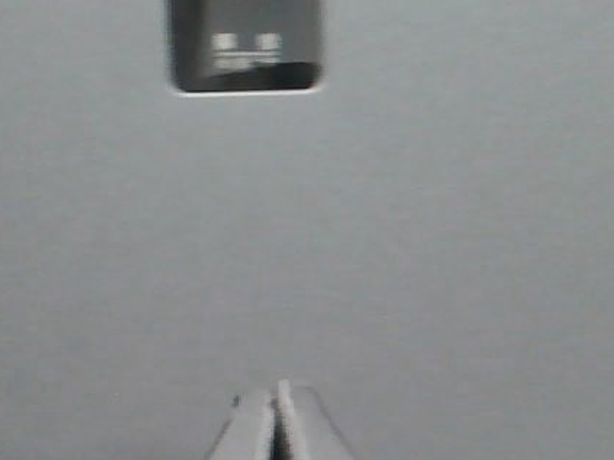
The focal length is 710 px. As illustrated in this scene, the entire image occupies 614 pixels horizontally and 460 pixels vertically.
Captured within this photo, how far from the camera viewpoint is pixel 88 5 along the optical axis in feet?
0.82

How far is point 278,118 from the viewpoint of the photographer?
26.1cm

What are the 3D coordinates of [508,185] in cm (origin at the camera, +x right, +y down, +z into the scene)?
(7.6, -1.7, 27.4)

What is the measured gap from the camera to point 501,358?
0.925ft

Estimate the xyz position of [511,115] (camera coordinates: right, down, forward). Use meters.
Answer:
(0.076, -0.043, 0.271)

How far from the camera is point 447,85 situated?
0.27 m

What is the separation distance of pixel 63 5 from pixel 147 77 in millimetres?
37

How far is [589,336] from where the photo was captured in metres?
0.29

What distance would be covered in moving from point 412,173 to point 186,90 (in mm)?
89

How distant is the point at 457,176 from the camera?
27.1 cm

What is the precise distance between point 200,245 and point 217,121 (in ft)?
0.15

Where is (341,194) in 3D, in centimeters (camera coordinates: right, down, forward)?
(1.3, -1.3, 26.6)

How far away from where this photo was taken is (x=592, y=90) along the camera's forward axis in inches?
10.81

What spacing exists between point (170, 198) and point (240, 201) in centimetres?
2.6

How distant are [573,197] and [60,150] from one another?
0.630 ft

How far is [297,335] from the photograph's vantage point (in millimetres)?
269

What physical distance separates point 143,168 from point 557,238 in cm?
15.9

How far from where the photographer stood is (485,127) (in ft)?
0.89
